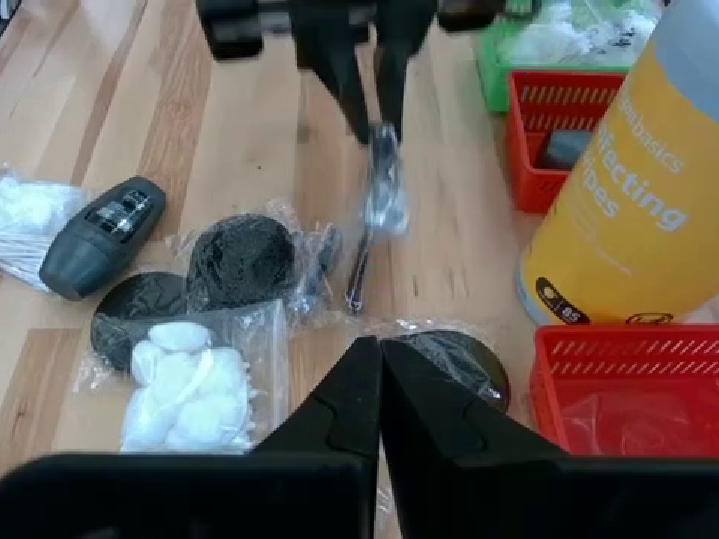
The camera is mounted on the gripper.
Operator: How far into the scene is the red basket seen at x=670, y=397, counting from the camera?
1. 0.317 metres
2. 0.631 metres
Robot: 1. 0.317 metres
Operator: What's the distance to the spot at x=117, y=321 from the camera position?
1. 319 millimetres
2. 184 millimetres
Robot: 1. 319 millimetres
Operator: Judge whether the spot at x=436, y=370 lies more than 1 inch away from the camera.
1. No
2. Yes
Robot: 2. Yes
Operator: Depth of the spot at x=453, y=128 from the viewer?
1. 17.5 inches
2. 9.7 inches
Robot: 1. 17.5 inches
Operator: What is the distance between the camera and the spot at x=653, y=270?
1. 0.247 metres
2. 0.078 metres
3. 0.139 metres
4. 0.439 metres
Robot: 1. 0.247 metres
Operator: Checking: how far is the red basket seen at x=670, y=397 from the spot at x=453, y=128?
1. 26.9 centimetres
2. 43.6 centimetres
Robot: 1. 26.9 centimetres
